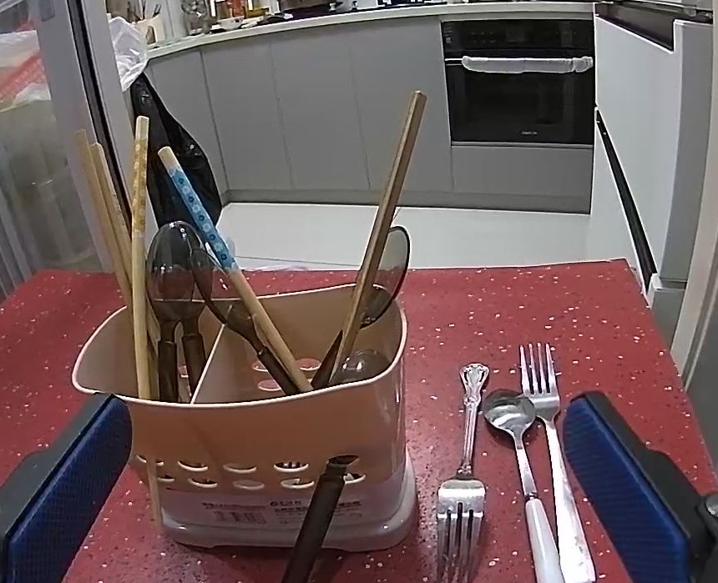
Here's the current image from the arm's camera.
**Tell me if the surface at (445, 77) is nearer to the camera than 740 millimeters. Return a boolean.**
false

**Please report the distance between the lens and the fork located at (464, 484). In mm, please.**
around 274 millimeters

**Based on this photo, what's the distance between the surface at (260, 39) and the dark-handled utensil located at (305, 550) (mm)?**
around 2007 millimeters

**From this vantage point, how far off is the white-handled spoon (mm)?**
around 281 millimeters

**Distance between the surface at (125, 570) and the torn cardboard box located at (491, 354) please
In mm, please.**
This image doesn't seem to have a torn cardboard box in it.

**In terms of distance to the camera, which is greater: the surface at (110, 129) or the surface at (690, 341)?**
the surface at (110, 129)

